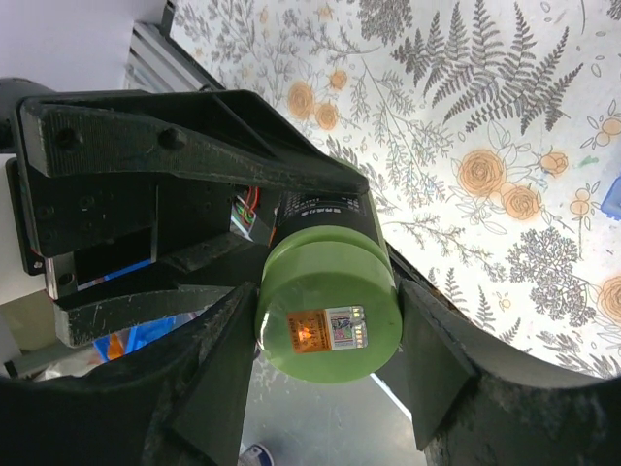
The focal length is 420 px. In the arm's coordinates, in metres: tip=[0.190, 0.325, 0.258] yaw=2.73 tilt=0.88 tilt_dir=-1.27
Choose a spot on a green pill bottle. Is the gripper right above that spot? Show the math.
Green pill bottle: pixel (328, 316)
Going straight down, the gripper lands at: (328, 289)
Offset right in the image ≈ 0.012 m
Offset up in the image ≈ -0.001 m
Image right, in the arm's axes = (cos(yaw), sin(yaw)) = (cos(2.73), sin(2.73)) = (-0.916, 0.400)
Image up, in the arm's axes = (-sin(yaw), cos(yaw)) = (-0.400, -0.916)
Move = offset right × image right + offset up × image up = 0.012 × (-0.916, 0.400) + (-0.001) × (-0.400, -0.916) = (-0.011, 0.006) m
Target = tip + move = (0.190, 0.325) + (-0.011, 0.006) = (0.179, 0.331) m
Length of the move = √((-0.011)² + 0.006²) = 0.013 m
Lined up (within 0.02 m)? 0.013 < 0.02, so yes
